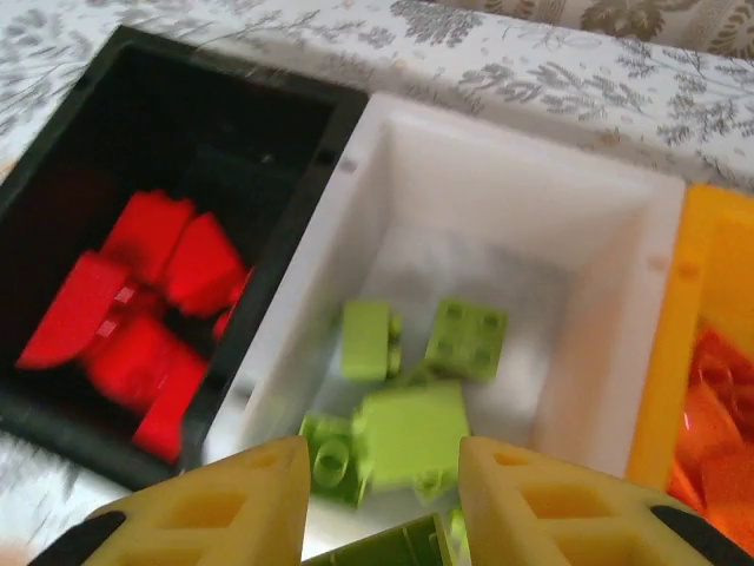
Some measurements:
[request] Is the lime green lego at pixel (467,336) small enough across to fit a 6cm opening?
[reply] yes
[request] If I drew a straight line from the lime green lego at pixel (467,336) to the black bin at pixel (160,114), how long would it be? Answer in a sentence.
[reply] Between the lime green lego at pixel (467,336) and the black bin at pixel (160,114), the distance is 18.2cm.
